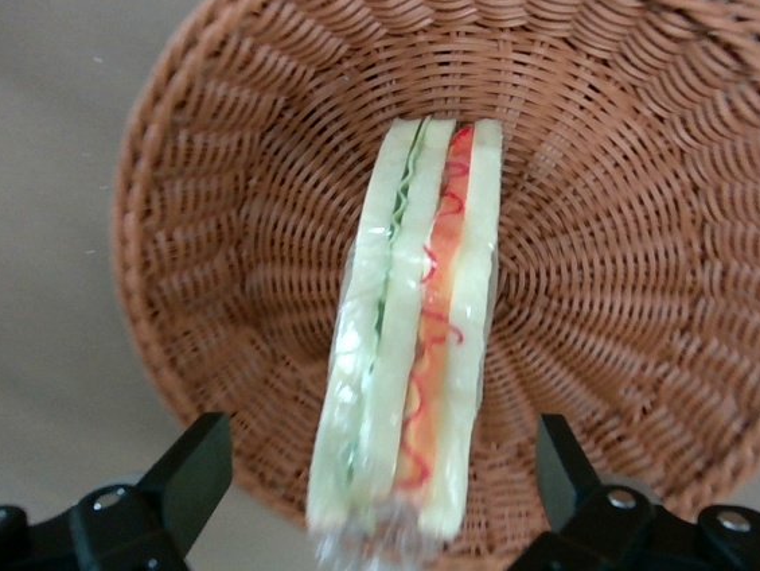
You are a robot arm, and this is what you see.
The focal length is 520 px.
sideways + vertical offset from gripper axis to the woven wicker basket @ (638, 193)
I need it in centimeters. The gripper should go 10.7 centimeters right and 6.7 centimeters up.
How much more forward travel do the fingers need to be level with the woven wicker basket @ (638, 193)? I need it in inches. Around 3.1 inches to go.
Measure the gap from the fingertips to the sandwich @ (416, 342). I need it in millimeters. It measures 26 millimeters.
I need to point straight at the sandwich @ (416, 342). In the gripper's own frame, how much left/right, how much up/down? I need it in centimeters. To line the gripper up with the sandwich @ (416, 342) in its own frame, it should move 0.9 centimeters right and 2.3 centimeters up.
